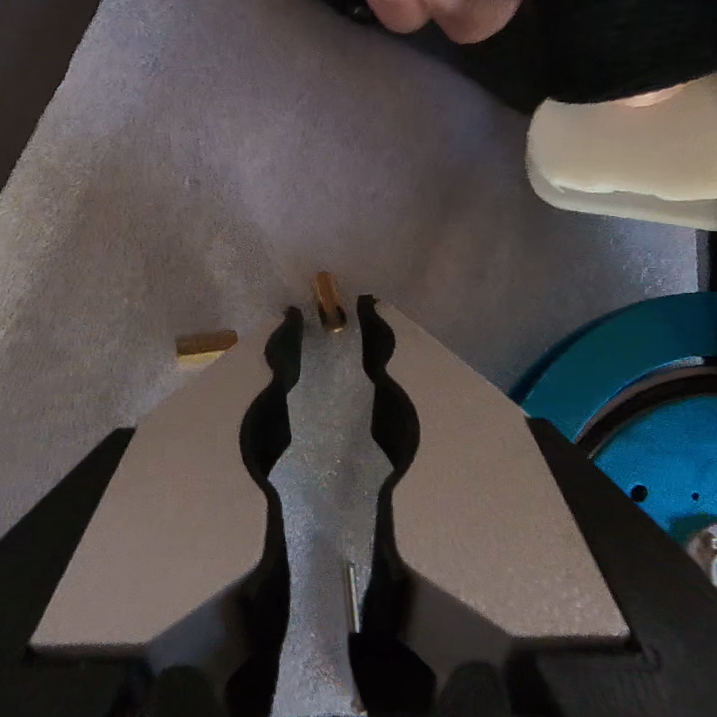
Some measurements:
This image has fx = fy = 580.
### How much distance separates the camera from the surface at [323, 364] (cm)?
15.4

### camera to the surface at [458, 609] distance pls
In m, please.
0.067

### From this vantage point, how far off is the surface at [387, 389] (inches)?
4.1

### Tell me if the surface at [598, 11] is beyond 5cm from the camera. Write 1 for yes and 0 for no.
1

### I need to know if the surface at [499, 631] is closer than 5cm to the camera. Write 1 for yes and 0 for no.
0

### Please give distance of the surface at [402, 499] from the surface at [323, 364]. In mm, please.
76

